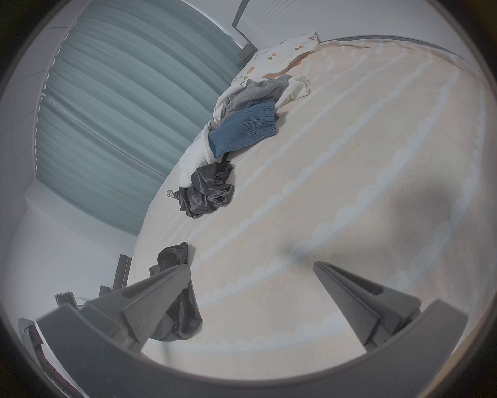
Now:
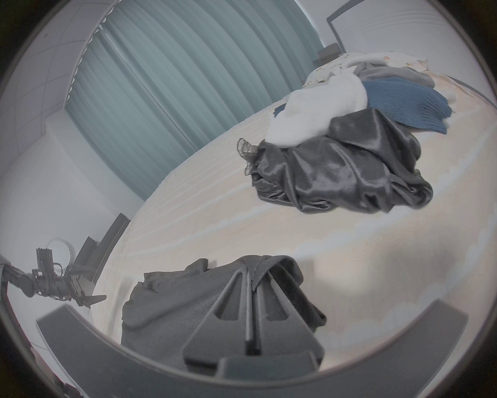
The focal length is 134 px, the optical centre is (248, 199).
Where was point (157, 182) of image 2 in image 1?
[143, 215]
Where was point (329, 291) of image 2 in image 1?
[197, 245]
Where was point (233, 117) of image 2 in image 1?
[186, 140]
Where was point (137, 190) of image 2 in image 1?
[128, 229]
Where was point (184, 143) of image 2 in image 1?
[153, 175]
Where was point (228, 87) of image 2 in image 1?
[173, 116]
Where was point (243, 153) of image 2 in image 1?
[172, 196]
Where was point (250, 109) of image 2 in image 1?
[197, 128]
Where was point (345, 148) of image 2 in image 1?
[194, 190]
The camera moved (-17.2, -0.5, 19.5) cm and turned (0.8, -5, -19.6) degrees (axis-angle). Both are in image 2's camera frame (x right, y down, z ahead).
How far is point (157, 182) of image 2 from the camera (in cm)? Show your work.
In image 1: (143, 215)
Lens distortion: too large to triangulate
Depth ≈ 184.2 cm
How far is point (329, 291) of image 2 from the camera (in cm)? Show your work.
In image 1: (197, 245)
Lens distortion: too large to triangulate
Depth ≈ 7.9 cm
